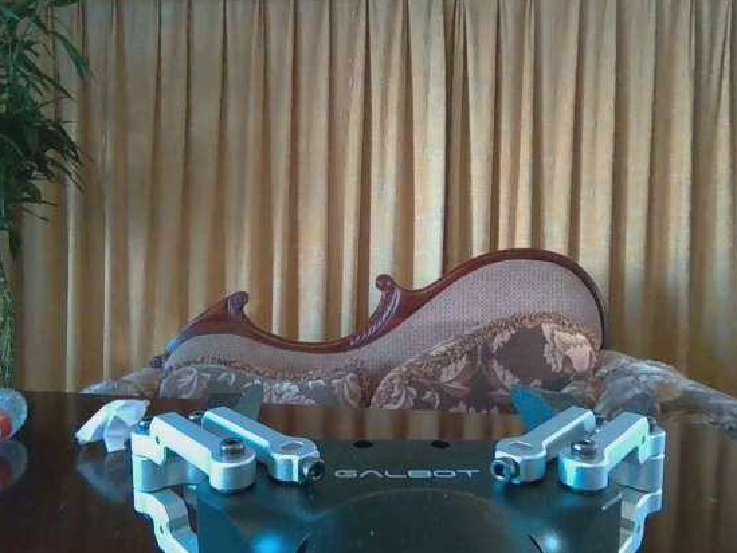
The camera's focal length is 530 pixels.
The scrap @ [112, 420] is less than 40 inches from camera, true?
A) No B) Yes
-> B) Yes
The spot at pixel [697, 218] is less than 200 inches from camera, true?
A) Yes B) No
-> A) Yes
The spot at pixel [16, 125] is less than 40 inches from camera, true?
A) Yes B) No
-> B) No
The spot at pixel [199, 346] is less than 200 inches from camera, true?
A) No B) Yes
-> B) Yes
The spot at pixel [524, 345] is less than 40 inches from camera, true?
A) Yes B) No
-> B) No
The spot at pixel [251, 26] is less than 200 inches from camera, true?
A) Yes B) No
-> A) Yes
